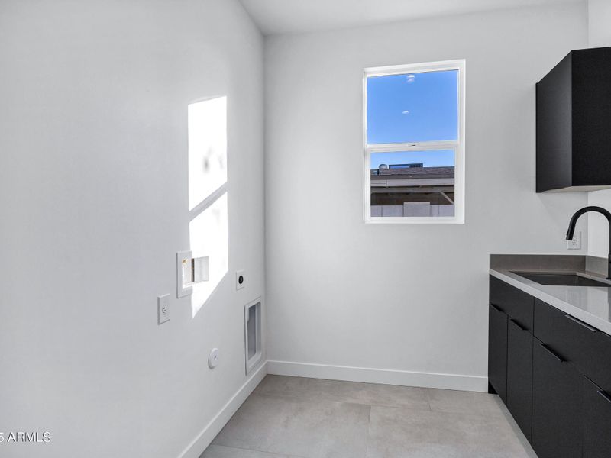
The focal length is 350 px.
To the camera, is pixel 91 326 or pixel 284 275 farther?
pixel 284 275

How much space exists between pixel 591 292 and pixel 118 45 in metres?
2.35

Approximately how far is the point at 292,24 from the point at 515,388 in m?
2.98

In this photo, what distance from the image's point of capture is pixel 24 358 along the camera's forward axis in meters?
1.04

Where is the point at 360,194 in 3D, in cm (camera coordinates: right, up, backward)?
(44, 28, -278)

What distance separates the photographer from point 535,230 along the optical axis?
8.15ft

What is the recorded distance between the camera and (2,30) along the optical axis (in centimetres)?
99

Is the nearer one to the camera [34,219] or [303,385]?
[34,219]

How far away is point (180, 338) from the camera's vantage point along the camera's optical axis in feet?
5.87

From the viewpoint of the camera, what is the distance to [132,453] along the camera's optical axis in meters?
1.46

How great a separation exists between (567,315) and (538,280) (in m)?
0.83

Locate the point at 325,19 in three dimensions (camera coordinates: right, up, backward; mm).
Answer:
(158, 1601, -2675)

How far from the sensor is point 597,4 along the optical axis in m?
2.26

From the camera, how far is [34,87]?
3.50ft

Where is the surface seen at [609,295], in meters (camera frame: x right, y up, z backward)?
(1.43, -0.31, -1.59)

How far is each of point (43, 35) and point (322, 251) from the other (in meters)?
2.16

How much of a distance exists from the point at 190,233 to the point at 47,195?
82cm

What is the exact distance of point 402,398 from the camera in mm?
2518

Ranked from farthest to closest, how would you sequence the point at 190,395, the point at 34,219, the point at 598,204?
1. the point at 598,204
2. the point at 190,395
3. the point at 34,219

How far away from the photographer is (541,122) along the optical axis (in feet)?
7.77

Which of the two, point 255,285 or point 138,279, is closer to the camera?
point 138,279

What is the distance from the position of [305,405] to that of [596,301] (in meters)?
1.85

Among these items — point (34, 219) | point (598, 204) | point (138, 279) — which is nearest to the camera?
point (34, 219)
